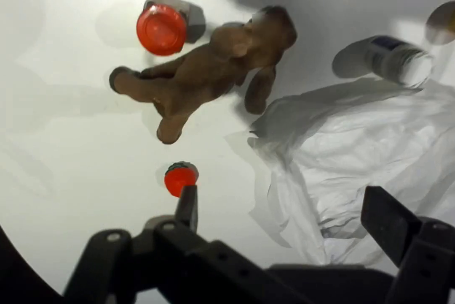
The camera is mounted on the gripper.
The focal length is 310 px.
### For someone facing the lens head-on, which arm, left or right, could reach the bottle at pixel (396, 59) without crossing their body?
left

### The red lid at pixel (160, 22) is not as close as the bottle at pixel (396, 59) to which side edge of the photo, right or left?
right

